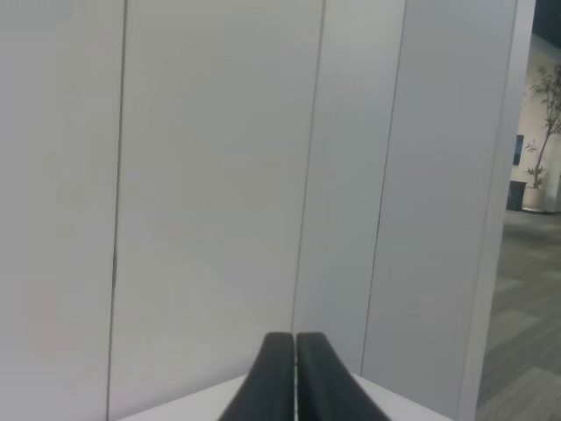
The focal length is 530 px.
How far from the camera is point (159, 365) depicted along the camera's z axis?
0.661m

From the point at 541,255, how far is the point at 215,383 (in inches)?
158.79

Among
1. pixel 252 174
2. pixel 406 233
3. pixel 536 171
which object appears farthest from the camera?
pixel 536 171

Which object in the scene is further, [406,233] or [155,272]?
[406,233]

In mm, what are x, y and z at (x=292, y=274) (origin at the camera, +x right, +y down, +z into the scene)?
(20, 100, 813)

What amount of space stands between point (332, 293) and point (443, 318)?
23.2 centimetres

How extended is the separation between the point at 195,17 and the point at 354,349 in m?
0.633

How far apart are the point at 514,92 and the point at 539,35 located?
4.713 m

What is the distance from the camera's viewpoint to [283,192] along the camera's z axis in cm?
76.7

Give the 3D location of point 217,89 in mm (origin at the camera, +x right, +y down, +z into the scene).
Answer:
(-74, -146, 650)

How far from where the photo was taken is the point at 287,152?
0.760m

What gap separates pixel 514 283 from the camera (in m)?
3.322

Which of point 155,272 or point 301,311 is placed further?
point 301,311

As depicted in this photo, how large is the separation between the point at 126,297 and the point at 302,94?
369 millimetres

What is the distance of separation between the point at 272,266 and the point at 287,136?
0.189 metres

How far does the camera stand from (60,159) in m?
0.528

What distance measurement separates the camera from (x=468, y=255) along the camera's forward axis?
95.1 centimetres

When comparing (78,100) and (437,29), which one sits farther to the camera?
(437,29)

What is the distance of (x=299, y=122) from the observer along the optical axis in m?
0.765

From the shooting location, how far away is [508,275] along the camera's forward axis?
3.459 meters

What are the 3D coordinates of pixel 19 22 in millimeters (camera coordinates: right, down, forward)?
(-231, -166, 479)

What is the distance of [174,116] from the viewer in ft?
2.009

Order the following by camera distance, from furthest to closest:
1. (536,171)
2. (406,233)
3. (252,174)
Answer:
1. (536,171)
2. (406,233)
3. (252,174)
